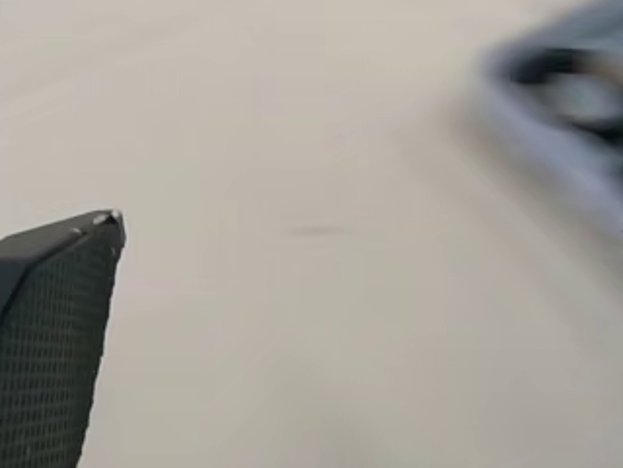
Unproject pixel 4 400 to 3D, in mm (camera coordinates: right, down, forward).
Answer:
(-27, 14, 68)

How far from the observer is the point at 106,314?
0.10 m

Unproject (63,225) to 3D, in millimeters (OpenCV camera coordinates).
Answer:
(-30, -1, 94)

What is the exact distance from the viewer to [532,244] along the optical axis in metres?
0.21

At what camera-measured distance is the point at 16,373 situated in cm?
7.0

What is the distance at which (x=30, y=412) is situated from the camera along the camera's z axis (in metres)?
0.07

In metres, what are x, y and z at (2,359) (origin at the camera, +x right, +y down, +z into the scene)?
(-0.027, 0.011, 0.068)

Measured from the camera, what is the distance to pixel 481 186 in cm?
22.8

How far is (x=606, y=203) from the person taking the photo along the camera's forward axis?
8.37 inches

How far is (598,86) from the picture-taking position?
0.24m

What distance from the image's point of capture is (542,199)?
0.23 meters

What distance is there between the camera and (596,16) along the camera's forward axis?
252 millimetres
